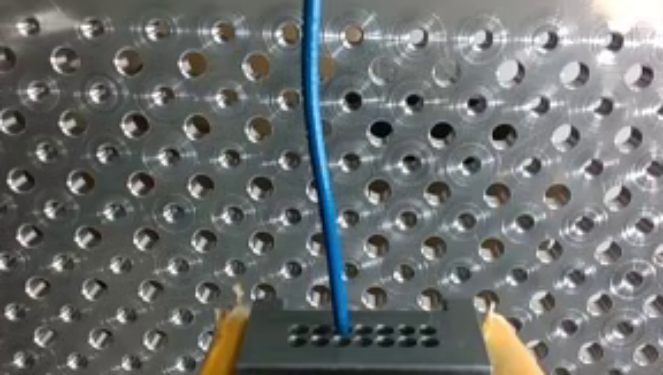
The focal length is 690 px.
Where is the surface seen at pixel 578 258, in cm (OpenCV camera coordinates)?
(8.6, 2.5, 23.8)

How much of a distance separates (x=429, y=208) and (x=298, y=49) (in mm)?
68

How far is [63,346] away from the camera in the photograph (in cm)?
25.7

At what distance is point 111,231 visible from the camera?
0.243m

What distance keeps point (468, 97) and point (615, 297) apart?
9.1cm

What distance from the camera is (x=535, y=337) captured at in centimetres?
24.8

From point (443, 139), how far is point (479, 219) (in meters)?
0.030

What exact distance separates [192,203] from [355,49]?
2.98 inches

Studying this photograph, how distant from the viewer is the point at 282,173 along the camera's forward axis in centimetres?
23.3

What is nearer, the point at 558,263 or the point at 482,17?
the point at 482,17

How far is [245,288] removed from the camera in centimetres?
24.7

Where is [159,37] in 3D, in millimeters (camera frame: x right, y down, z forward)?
(-53, -46, 222)

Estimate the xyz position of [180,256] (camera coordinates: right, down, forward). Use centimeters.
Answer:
(-5.3, 2.4, 24.4)

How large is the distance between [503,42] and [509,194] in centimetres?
5.0

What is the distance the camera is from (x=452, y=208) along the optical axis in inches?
9.23

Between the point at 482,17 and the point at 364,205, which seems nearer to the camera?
the point at 482,17

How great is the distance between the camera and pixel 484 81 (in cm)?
22.1

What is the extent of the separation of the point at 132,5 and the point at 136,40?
10 millimetres

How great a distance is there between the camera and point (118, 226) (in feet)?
0.794

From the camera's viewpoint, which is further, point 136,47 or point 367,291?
point 367,291

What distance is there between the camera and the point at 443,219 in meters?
0.236
